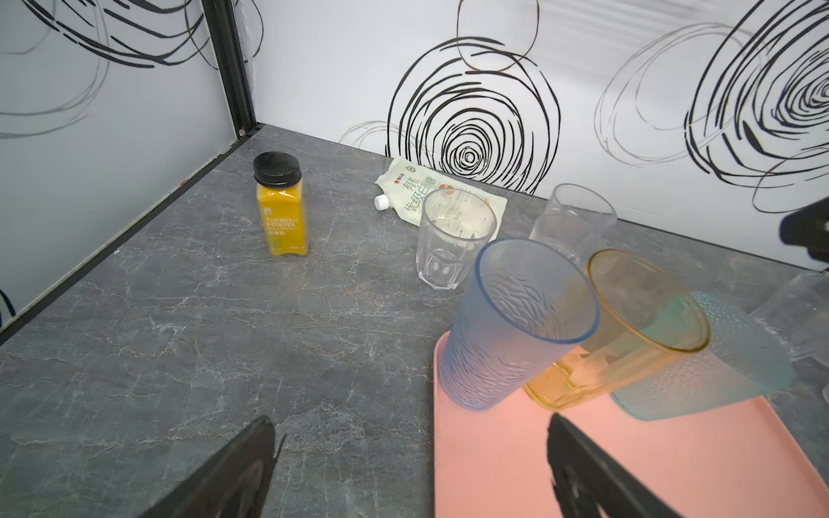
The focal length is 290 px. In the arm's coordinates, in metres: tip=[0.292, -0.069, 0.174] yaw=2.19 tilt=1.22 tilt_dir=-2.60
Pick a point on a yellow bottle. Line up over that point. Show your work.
Yellow bottle: pixel (277, 173)
Spot straight below the gripper: (362, 500)
Offset right in the image ≈ -0.112 m
Offset up in the image ≈ 0.221 m
Image right, in the arm's axes = (cos(yaw), sin(yaw)) = (cos(2.19), sin(2.19)) = (-0.580, 0.814)
Image up, in the arm's axes = (-sin(yaw), cos(yaw)) = (-0.814, -0.580)
Move = offset right × image right + offset up × image up = -0.112 × (-0.580, 0.814) + 0.221 × (-0.814, -0.580) = (-0.115, -0.219) m
Target = tip + move = (0.292, -0.069) + (-0.115, -0.219) = (0.177, -0.288) m
Length of the move = √((-0.115)² + (-0.219)²) = 0.247 m
Lined up already (within 0.02 m)? 0.247 ≥ 0.02, so no
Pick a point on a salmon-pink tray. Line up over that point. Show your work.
Salmon-pink tray: pixel (723, 462)
Spot straight below the gripper: (362, 500)
Offset right in the image ≈ 0.345 m
Offset up in the image ≈ 0.028 m
Image right, in the arm's axes = (cos(yaw), sin(yaw)) = (cos(2.19), sin(2.19)) = (-0.580, 0.814)
Image up, in the arm's axes = (-sin(yaw), cos(yaw)) = (-0.814, -0.580)
Move = offset right × image right + offset up × image up = 0.345 × (-0.580, 0.814) + 0.028 × (-0.814, -0.580) = (-0.223, 0.265) m
Target = tip + move = (0.292, -0.069) + (-0.223, 0.265) = (0.069, 0.196) m
Length of the move = √((-0.223)² + 0.265²) = 0.346 m
Lined up already (within 0.02 m)? 0.346 ≥ 0.02, so no
